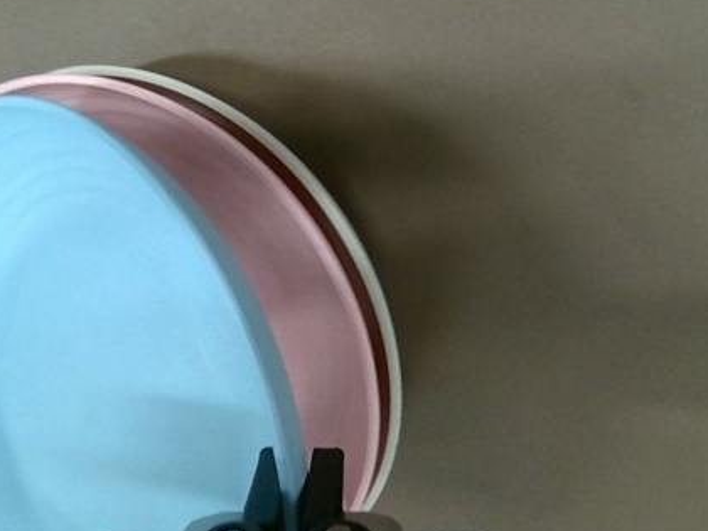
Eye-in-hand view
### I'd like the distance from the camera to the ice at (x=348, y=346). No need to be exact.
I don't see the ice anywhere in the frame.

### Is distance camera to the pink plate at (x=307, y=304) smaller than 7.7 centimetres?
no

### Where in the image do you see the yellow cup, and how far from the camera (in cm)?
I'd need a view that shows the yellow cup, and this one doesn't.

